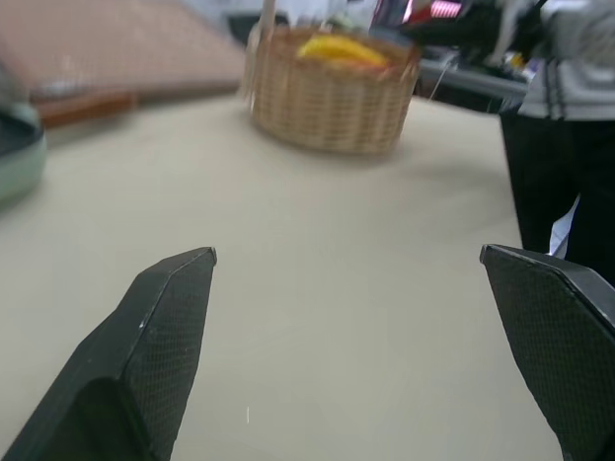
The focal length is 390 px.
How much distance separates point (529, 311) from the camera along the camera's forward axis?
80mm

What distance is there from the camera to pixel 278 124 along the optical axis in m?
0.445

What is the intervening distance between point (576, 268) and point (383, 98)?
374 mm

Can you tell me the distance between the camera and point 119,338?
2.38 inches

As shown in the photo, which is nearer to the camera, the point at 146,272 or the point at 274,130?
the point at 146,272

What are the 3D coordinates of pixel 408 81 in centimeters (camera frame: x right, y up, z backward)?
(10.9, 16.2, -42.0)

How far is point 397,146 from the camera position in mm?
480

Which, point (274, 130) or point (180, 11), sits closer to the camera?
point (274, 130)

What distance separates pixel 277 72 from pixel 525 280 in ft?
1.281

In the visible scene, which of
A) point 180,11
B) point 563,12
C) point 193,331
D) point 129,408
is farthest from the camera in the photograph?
point 180,11

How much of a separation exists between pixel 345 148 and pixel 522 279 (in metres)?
0.372

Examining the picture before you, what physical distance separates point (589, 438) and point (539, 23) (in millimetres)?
437

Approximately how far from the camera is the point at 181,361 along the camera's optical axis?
7.4 centimetres

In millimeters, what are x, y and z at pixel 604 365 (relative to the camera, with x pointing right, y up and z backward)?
(47, -21, -61)

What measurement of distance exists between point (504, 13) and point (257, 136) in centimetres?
27.9

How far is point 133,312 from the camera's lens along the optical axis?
6.5 centimetres

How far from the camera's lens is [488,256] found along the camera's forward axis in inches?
3.93

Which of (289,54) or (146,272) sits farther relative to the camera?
(289,54)

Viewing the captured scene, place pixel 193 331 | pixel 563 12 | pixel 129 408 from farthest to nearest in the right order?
pixel 563 12, pixel 193 331, pixel 129 408

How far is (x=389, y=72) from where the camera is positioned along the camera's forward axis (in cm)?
40.0

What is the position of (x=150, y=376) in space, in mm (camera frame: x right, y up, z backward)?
(-25, -24, -62)

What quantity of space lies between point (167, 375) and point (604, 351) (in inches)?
2.84

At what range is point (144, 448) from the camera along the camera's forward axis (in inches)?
2.41
